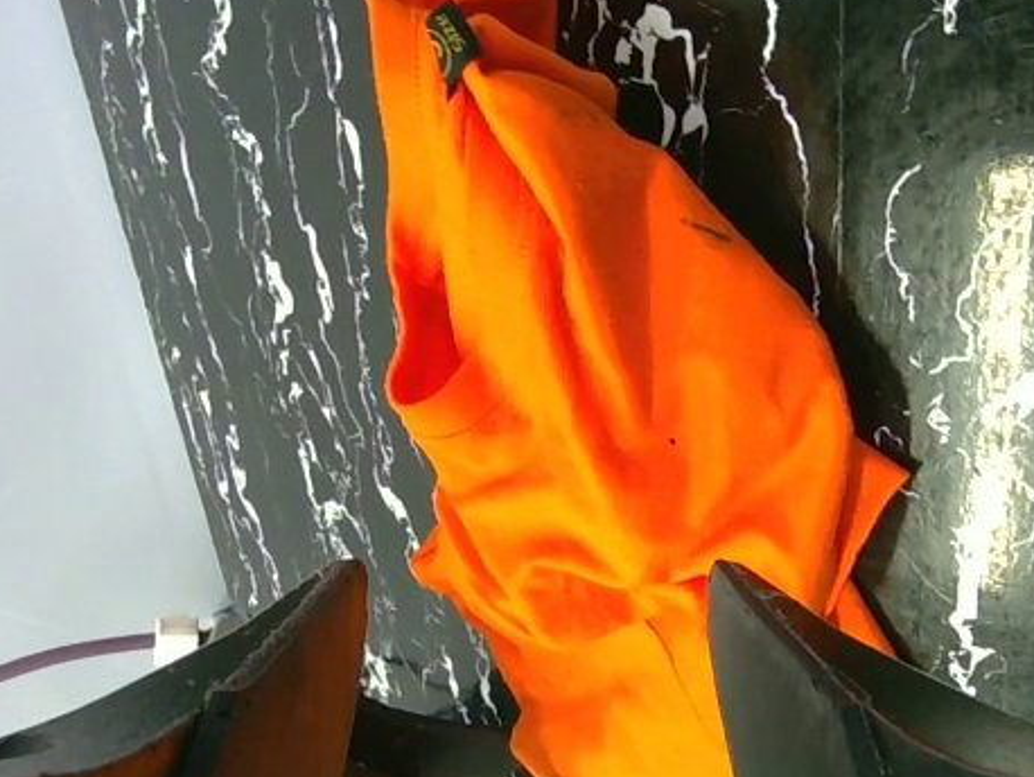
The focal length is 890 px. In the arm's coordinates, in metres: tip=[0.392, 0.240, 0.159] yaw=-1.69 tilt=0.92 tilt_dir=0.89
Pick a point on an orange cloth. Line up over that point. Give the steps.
Orange cloth: pixel (617, 394)
Going straight down, the gripper lands at: (938, 381)
Offset right in the picture ≈ -0.065 m
Offset up in the picture ≈ -0.007 m
Picture right, in the arm's axes = (cos(yaw), sin(yaw)) = (cos(-1.69), sin(-1.69)) = (-0.119, -0.993)
Picture up, in the arm's axes = (-sin(yaw), cos(yaw)) = (0.993, -0.119)
Move = offset right · picture right + offset up · picture up = -0.065 · (-0.119, -0.993) + (-0.007) · (0.993, -0.119) = (0.001, 0.065) m
Goal = tip + move = (0.392, 0.240) + (0.001, 0.065) = (0.393, 0.305) m
Length of the move = √(0.001² + 0.065²) = 0.065 m
Already lined up (within 0.02 m)? 0.065 ≥ 0.02, so no
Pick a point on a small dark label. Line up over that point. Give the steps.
Small dark label: pixel (452, 37)
Going straight down, the gripper lands at: (938, 381)
Offset right in the picture ≈ -0.105 m
Offset up in the picture ≈ 0.085 m
Picture right, in the arm's axes = (cos(yaw), sin(yaw)) = (cos(-1.69), sin(-1.69)) = (-0.119, -0.993)
Picture up, in the arm's axes = (-sin(yaw), cos(yaw)) = (0.993, -0.119)
Move = offset right · picture right + offset up · picture up = -0.105 · (-0.119, -0.993) + 0.085 · (0.993, -0.119) = (0.097, 0.094) m
Goal = tip + move = (0.392, 0.240) + (0.097, 0.094) = (0.489, 0.334) m
Length of the move = √(0.097² + 0.094²) = 0.135 m
Already lined up (within 0.02 m)? 0.135 ≥ 0.02, so no
